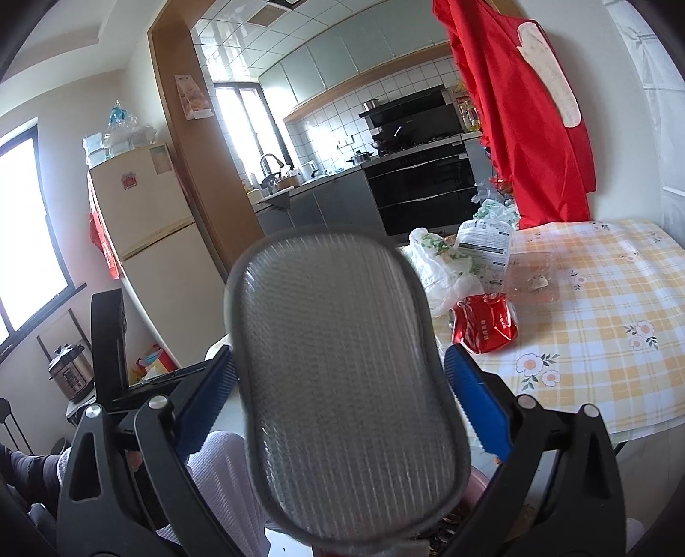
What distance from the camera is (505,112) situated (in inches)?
18.76

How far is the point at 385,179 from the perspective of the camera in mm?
2155

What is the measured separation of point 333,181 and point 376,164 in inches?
17.50

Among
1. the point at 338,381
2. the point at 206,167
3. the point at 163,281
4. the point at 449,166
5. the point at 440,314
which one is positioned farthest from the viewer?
the point at 449,166

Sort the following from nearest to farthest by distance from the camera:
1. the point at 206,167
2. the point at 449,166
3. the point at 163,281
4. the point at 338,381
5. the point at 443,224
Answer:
the point at 338,381 → the point at 163,281 → the point at 206,167 → the point at 449,166 → the point at 443,224

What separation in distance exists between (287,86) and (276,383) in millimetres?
3095

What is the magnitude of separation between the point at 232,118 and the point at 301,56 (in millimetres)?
983

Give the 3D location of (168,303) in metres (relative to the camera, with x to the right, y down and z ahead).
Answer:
(-0.860, 0.139, 1.081)

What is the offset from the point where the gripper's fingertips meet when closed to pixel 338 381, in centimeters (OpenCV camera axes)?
(-0.3, 0.3, -3.8)

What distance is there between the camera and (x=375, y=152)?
2.553 metres

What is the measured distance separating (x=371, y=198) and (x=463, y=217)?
826 mm

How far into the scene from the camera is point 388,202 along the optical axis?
2.254 metres

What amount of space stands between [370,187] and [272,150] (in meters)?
1.318

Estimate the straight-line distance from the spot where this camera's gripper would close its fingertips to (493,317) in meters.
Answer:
0.291

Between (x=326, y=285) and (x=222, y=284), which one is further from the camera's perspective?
(x=222, y=284)

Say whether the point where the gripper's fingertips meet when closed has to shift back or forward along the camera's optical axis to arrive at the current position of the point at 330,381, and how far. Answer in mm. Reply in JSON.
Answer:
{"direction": "back", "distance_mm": 38}

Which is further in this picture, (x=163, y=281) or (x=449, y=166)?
(x=449, y=166)

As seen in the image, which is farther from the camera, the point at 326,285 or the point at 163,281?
the point at 163,281

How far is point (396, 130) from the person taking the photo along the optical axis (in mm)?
2064

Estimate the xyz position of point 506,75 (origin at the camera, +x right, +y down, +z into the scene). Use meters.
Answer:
(0.404, -0.493, 0.416)

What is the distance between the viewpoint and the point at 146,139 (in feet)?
3.178

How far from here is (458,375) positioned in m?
0.094

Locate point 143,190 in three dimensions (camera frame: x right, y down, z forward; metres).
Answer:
(-0.976, -0.410, 0.961)

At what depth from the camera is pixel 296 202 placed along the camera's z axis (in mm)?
1928

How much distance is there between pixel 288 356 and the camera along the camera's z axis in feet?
0.312

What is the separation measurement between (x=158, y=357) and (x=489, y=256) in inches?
64.41

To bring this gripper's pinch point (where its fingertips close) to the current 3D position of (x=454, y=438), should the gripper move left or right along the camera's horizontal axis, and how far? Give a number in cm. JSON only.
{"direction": "right", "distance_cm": 4.2}
